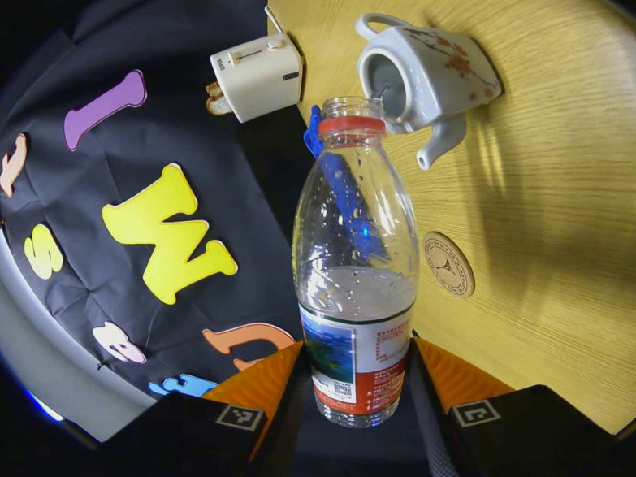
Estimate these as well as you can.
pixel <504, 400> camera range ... 5.4 centimetres
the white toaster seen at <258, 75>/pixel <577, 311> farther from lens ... the white toaster seen at <258, 75>
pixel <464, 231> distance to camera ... 22.1 centimetres
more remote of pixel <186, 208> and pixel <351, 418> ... pixel <186, 208>
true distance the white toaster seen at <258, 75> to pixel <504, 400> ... 50.2 centimetres
